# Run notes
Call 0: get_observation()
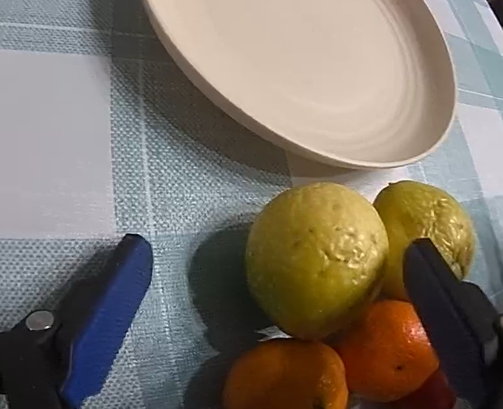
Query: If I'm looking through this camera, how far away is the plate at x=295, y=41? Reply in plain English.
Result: Relative to the camera, the plate at x=295, y=41 sits at a depth of 7.5 in.
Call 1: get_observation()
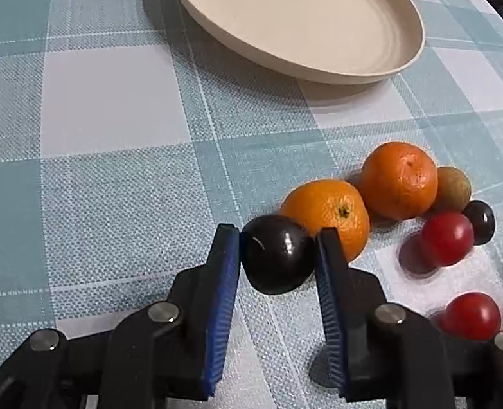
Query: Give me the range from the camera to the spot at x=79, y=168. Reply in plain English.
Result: In camera coordinates, the spot at x=79, y=168 has a depth of 6.9 in.
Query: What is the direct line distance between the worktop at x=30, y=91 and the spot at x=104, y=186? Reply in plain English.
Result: The spot at x=104, y=186 lies at a distance from the worktop at x=30, y=91 of about 2.8 in.
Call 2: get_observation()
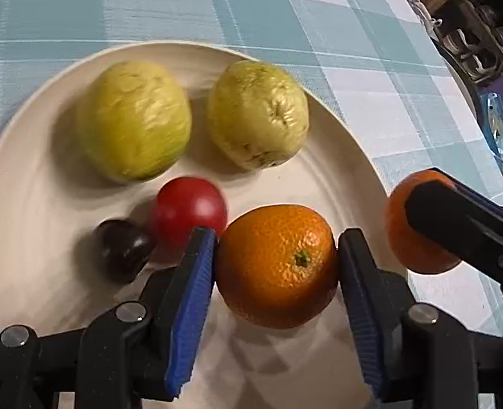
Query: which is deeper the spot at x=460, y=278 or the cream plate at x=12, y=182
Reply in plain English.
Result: Comparing the spot at x=460, y=278 with the cream plate at x=12, y=182, the object at greater depth is the spot at x=460, y=278.
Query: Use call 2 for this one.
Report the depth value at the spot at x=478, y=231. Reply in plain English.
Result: Looking through the camera, the spot at x=478, y=231 is about 4.3 in away.
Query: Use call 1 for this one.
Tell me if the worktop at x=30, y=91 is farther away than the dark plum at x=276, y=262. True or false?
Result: true
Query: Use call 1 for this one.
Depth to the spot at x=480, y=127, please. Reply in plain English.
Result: From where the picture was taken, the spot at x=480, y=127 is about 10.5 in away.
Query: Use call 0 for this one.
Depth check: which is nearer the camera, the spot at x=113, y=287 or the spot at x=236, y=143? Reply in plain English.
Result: Checking the spot at x=113, y=287 against the spot at x=236, y=143, the one with less depth is the spot at x=113, y=287.
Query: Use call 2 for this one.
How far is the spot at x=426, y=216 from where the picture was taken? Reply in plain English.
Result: In camera coordinates, the spot at x=426, y=216 has a depth of 4.8 in.
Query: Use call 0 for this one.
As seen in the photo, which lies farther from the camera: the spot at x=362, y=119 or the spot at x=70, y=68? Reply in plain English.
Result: Measured from the camera, the farther of the spot at x=362, y=119 and the spot at x=70, y=68 is the spot at x=362, y=119.
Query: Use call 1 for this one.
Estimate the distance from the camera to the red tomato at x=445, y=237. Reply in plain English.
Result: The camera is separated from the red tomato at x=445, y=237 by 7.0 in.
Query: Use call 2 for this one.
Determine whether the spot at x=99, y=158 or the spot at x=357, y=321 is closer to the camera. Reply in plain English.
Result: Between the spot at x=99, y=158 and the spot at x=357, y=321, the one that comes first in depth is the spot at x=357, y=321.
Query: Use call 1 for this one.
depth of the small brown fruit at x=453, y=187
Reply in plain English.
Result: The small brown fruit at x=453, y=187 has a depth from the camera of 7.7 in.
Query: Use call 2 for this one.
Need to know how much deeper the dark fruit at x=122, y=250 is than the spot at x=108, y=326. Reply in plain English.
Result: Compared with the spot at x=108, y=326, the dark fruit at x=122, y=250 is farther from the lens by 2.3 in.
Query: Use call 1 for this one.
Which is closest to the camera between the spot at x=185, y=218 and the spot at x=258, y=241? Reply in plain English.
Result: Looking at the spot at x=185, y=218 and the spot at x=258, y=241, what sits nearer the lens is the spot at x=258, y=241.
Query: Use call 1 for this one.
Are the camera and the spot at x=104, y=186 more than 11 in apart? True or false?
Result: false
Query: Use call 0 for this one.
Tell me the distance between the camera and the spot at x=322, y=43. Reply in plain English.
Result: The camera sees the spot at x=322, y=43 at a depth of 7.8 in.
